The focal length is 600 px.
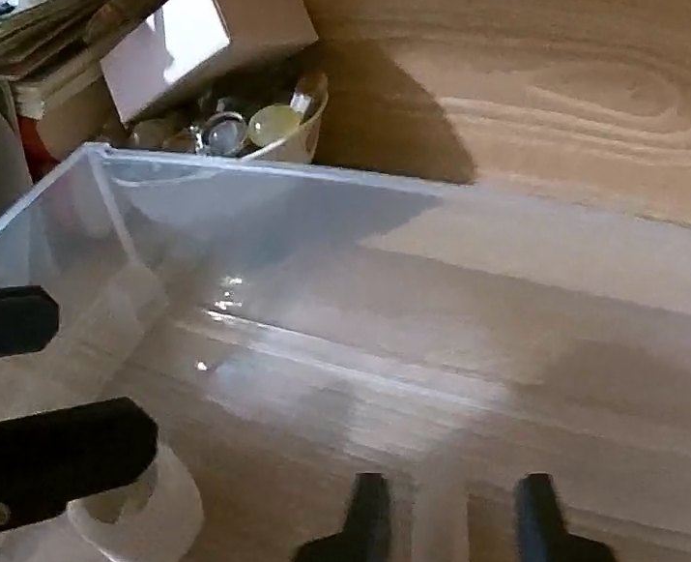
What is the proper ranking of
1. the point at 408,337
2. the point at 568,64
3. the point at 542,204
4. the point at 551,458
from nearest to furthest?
the point at 542,204 → the point at 551,458 → the point at 408,337 → the point at 568,64

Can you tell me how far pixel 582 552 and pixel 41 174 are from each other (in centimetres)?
28.5

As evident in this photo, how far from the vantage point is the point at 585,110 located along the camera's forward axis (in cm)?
24.2

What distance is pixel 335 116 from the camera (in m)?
0.30

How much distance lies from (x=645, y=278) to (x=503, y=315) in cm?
4.7

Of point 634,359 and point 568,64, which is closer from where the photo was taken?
point 634,359

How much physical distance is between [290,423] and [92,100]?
18.1cm

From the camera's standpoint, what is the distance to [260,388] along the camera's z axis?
215 mm

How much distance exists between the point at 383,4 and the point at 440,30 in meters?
0.03

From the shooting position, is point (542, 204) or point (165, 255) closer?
point (542, 204)

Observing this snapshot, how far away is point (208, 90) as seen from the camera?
0.834 ft

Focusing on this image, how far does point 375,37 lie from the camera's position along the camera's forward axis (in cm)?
26.7

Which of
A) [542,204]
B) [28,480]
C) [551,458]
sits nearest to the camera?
[28,480]

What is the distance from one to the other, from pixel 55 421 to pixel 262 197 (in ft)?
0.34

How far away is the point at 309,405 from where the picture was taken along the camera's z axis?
8.07 inches

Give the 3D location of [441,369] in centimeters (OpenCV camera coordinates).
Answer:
(3.3, 3.1, 20.6)

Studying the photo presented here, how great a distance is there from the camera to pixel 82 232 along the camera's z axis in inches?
8.52

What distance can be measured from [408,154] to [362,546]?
23.4cm

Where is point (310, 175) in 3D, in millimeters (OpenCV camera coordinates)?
(-11, -31, 173)

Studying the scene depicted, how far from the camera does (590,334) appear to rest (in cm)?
16.6

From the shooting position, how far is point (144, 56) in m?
0.23

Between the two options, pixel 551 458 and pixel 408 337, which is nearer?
pixel 551 458

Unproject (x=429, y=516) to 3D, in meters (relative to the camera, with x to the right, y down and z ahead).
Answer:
(0.024, 0.069, 0.166)
